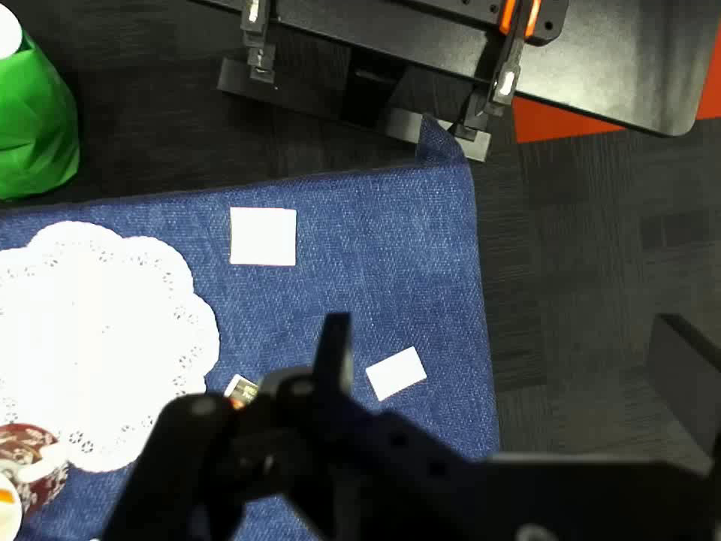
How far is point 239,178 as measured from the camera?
1.272 meters

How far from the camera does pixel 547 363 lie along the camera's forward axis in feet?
4.614

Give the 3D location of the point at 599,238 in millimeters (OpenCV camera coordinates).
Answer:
(622, -83, 1398)

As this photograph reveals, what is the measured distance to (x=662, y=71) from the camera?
0.608 m

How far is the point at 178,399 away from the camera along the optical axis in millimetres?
111

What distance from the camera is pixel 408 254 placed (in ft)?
1.906

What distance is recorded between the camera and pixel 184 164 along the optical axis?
4.117ft

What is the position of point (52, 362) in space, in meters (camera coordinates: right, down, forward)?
(-0.300, 0.090, 0.560)

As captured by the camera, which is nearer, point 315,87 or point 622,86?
point 622,86

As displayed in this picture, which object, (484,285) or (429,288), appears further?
(484,285)

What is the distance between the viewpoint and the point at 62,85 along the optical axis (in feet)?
3.655

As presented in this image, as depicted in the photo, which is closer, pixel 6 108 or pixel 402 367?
pixel 402 367

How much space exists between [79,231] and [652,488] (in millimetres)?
567

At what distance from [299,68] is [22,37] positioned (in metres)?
0.512

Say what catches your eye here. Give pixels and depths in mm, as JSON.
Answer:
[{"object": "green bag", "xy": [0, 120], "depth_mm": 992}]

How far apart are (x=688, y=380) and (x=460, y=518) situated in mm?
92

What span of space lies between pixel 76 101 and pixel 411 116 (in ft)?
2.375

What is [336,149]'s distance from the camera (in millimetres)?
1284
